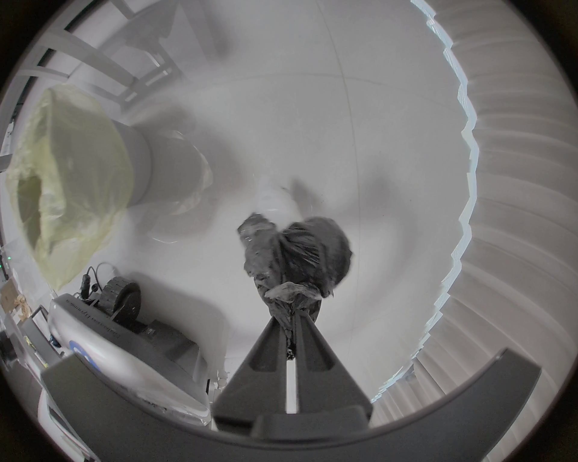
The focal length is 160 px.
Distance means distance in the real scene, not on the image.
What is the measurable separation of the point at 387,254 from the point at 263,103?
513 millimetres

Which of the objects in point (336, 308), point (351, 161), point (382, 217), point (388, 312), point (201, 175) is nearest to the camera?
point (201, 175)

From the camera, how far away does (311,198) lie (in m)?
0.334

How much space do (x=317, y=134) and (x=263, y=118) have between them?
11.6 centimetres

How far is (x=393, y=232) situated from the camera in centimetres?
40.7

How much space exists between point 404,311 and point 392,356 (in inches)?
21.83

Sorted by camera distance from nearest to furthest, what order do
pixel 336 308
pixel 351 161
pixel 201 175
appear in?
pixel 201 175
pixel 351 161
pixel 336 308

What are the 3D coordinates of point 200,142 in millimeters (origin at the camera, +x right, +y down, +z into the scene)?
(-174, -175, 258)

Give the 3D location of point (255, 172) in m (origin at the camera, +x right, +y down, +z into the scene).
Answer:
(-0.067, -0.117, 0.297)

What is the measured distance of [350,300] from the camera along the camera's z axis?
18.08 inches

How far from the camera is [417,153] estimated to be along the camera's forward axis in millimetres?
344

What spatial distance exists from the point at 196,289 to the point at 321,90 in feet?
1.823

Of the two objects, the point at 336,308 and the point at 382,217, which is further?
the point at 336,308

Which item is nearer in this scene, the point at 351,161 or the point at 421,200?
the point at 351,161

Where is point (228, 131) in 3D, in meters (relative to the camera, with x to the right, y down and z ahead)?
(-0.118, -0.194, 0.261)

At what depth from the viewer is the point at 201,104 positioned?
0.758ft

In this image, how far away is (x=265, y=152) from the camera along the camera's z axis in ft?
0.944

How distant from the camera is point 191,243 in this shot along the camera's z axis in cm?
31.7

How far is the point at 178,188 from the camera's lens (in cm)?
27.6

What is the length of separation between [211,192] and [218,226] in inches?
2.88

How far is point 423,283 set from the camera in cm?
53.6

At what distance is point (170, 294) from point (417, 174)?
0.781 meters

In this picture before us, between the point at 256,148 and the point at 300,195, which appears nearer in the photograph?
the point at 256,148
